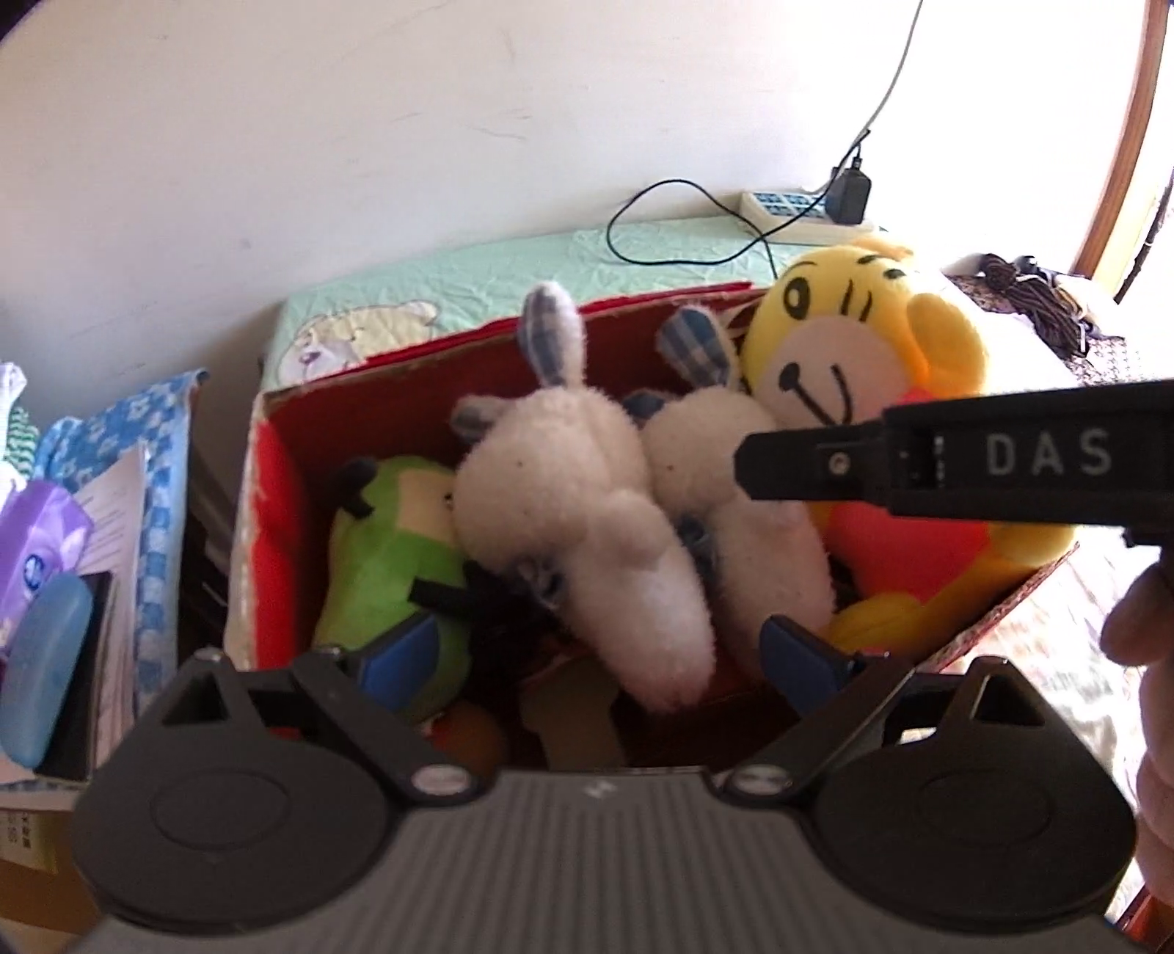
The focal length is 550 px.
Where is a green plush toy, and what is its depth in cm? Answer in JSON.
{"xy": [393, 534], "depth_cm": 18.8}
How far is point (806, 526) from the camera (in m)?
0.186
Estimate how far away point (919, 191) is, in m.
0.671
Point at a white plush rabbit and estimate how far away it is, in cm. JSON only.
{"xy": [552, 494], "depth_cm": 16.7}
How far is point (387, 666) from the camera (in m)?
0.105
